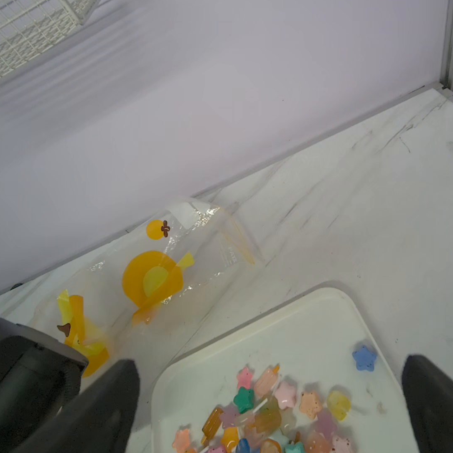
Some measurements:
Prompt: Quick check: fingertips to the printed bag at pixel (153, 279), along the approach axis, how far, in cm? No need to be exact. Just the number.
Response: 26

Prompt: Should you shift left or right to be lined up with the printed bag at pixel (153, 279)?
Response: left

